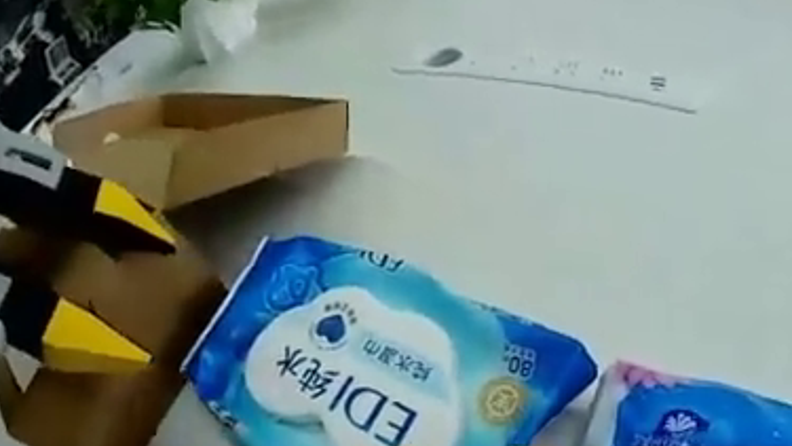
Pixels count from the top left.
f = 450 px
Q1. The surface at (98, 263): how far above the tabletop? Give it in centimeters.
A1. 9.5 centimetres

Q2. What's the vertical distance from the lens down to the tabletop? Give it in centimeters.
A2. 19.7 centimetres

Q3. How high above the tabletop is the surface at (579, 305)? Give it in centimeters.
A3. 0.0 centimetres

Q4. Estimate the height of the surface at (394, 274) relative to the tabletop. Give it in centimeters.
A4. 3.6 centimetres

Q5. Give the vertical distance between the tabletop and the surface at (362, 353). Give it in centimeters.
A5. 3.6 centimetres

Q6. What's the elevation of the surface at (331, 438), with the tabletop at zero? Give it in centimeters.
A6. 3.2 centimetres

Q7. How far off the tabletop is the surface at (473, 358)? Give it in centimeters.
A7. 3.7 centimetres

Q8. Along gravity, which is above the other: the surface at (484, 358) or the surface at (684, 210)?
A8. The surface at (484, 358)

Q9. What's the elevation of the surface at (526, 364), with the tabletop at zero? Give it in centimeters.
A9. 3.8 centimetres

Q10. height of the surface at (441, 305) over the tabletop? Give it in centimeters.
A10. 3.7 centimetres

